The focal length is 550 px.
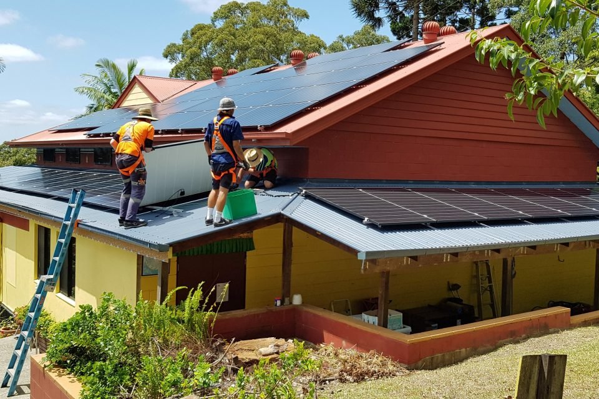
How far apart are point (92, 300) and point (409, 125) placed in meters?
7.31

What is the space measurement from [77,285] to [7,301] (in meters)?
5.57

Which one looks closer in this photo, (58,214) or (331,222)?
(331,222)

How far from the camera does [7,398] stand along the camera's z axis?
904 cm

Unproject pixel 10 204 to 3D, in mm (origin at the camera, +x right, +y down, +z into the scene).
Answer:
(-6899, 112, 13141)

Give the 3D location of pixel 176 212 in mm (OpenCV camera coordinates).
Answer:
(-2095, 217, 9344)

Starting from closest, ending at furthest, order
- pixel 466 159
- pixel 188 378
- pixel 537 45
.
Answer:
pixel 188 378 → pixel 466 159 → pixel 537 45

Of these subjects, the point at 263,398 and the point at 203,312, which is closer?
the point at 263,398

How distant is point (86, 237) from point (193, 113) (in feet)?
15.7

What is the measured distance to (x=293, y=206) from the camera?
8.83 meters

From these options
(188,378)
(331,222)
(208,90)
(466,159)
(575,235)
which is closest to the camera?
(188,378)

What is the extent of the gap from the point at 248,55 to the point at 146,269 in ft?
103

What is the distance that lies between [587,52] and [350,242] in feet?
12.1

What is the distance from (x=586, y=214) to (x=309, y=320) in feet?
21.1

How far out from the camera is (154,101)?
1984 centimetres

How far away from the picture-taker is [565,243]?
10188 mm

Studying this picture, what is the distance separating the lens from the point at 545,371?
3600mm

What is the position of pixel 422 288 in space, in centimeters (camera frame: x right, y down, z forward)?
(284, 207, 1272)

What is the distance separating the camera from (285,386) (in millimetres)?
5715

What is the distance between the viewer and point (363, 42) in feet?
157

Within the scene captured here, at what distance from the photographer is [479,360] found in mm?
8039

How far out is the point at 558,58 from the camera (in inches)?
1236

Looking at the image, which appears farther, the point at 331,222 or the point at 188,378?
the point at 331,222
